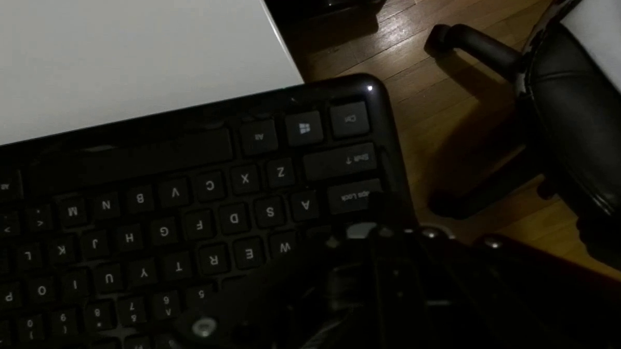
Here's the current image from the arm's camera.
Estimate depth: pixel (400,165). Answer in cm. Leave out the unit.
19.9
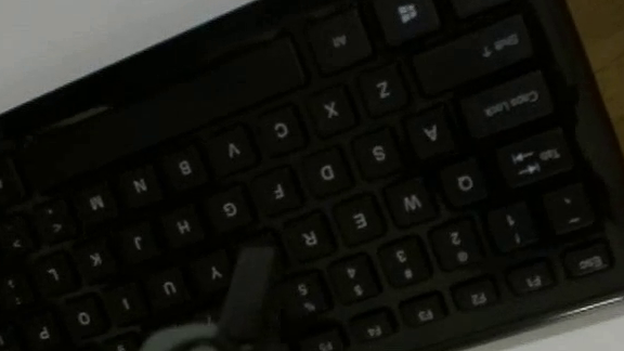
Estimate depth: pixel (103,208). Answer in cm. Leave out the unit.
29.2
